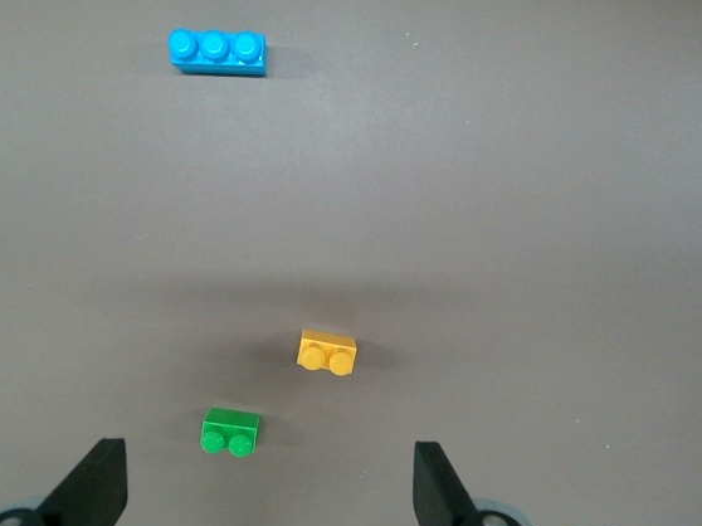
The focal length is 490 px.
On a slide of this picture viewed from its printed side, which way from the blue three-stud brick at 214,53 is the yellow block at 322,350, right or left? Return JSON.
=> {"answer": "right"}
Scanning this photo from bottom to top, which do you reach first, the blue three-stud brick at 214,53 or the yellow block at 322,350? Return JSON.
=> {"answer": "the yellow block"}
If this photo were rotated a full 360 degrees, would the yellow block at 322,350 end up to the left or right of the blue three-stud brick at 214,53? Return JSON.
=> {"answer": "right"}
